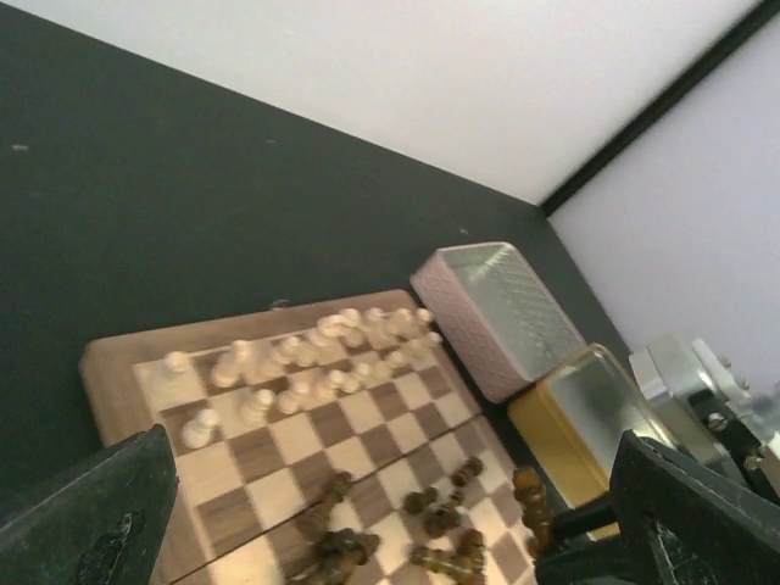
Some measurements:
How long is a straight line from the fingertips to the board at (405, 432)? Reply in plain English.
About 29.1 centimetres from the board.

